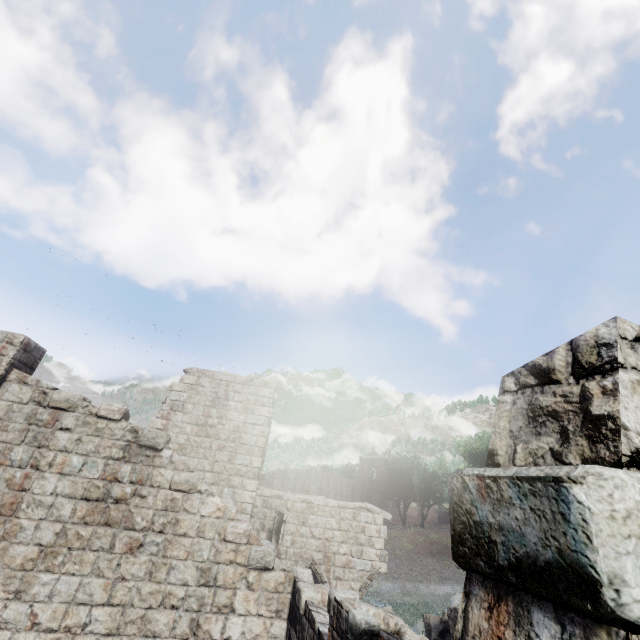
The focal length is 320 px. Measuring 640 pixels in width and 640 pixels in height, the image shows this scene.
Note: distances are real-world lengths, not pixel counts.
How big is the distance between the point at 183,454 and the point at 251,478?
9.71 ft

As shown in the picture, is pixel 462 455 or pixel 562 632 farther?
pixel 462 455

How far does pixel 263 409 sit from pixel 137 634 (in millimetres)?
7972

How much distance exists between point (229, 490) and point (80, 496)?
19.8ft

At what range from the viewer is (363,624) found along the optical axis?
13.7 ft

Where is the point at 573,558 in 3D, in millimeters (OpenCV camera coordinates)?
(943, 887, 1190)

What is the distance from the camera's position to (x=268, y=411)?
14.3 meters

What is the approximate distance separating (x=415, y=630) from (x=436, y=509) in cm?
5415

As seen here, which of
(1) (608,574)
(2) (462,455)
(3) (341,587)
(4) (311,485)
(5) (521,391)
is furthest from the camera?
(2) (462,455)

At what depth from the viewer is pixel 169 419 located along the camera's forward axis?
13.6m

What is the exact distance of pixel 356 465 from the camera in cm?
7669

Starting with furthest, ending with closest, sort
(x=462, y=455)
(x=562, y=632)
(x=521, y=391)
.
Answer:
(x=462, y=455) > (x=521, y=391) > (x=562, y=632)

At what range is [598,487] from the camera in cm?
120

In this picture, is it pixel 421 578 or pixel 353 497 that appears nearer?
pixel 421 578

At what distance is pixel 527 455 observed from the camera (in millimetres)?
1748

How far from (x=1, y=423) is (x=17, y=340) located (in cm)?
214

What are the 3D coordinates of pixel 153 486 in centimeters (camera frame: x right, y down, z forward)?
(-433, 433, 831)

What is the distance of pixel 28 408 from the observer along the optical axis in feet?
27.1

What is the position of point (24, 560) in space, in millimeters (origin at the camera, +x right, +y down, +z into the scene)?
(-6511, 5299, 7051)

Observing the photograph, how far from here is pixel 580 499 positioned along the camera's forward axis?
48.0 inches

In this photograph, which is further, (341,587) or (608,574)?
(341,587)

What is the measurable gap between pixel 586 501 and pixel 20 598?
34.8 feet

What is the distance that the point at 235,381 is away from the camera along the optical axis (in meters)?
14.8
